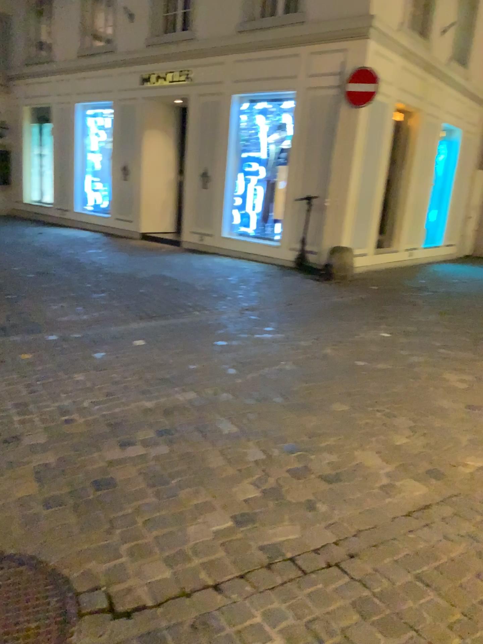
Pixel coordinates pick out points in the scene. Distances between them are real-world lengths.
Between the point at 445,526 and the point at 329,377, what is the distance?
5.55 feet

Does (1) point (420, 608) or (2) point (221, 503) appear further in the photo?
(2) point (221, 503)

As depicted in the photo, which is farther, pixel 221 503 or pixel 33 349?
pixel 33 349

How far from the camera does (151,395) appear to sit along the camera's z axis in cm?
334

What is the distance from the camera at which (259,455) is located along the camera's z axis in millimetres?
2723

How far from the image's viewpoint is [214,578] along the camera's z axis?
74.2 inches

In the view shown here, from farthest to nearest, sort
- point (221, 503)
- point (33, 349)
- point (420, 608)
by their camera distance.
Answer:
point (33, 349)
point (221, 503)
point (420, 608)

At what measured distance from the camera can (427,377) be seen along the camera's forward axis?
403cm

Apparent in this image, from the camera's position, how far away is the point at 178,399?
3.30 metres

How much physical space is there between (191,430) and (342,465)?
83 centimetres

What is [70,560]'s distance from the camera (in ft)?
6.27

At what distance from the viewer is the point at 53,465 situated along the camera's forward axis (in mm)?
2465

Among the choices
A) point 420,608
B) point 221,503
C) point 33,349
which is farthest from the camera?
point 33,349

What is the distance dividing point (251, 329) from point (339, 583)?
319 centimetres

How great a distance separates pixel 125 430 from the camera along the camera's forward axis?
2850 millimetres

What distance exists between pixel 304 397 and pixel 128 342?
161cm

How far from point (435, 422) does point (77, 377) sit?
7.52ft

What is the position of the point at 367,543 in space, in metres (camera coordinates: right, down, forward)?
(0.50, 0.90, 2.11)

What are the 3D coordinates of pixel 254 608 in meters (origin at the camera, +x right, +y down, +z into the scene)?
(0.04, 0.96, 1.74)

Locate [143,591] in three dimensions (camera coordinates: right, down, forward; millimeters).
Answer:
(-327, 931, 1802)

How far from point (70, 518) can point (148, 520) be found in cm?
31

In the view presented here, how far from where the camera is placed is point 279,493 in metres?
2.41
